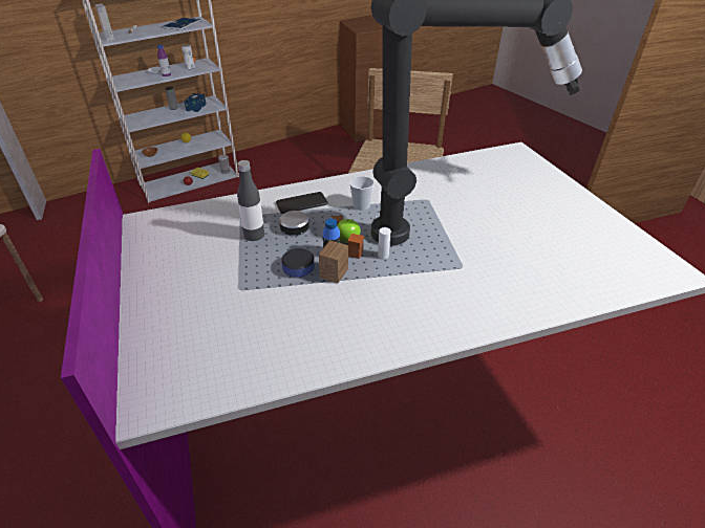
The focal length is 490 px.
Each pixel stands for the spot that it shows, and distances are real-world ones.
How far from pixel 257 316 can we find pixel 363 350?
0.266m

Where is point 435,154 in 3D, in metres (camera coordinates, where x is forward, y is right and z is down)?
(2.642, 0.437, -0.580)

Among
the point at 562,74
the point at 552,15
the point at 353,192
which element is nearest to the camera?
the point at 552,15

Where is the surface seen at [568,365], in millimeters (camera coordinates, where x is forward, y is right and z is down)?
(2165, 912, 431)

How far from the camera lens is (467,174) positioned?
1.658m

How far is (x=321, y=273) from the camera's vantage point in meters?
1.245

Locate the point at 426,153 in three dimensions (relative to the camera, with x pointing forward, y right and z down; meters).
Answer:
(2.652, 0.389, -0.589)

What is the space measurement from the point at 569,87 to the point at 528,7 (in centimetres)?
26.6

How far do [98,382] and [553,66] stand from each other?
1266 millimetres

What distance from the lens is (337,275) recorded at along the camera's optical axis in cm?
122.3

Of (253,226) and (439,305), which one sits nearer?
(439,305)

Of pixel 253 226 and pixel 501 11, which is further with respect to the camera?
pixel 253 226

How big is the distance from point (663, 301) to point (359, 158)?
1.679 m

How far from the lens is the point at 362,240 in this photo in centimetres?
130.2

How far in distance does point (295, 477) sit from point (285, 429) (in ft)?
0.649

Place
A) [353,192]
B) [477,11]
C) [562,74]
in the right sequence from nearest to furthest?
[477,11] → [562,74] → [353,192]

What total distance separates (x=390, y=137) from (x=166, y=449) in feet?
3.480

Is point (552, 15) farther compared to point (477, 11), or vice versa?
point (552, 15)

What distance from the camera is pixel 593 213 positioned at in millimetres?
1487

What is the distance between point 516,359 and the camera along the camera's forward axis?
2.181 meters

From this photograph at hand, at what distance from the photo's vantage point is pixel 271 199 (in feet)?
5.050

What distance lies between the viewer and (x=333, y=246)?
123.0 centimetres

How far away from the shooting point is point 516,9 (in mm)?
1122
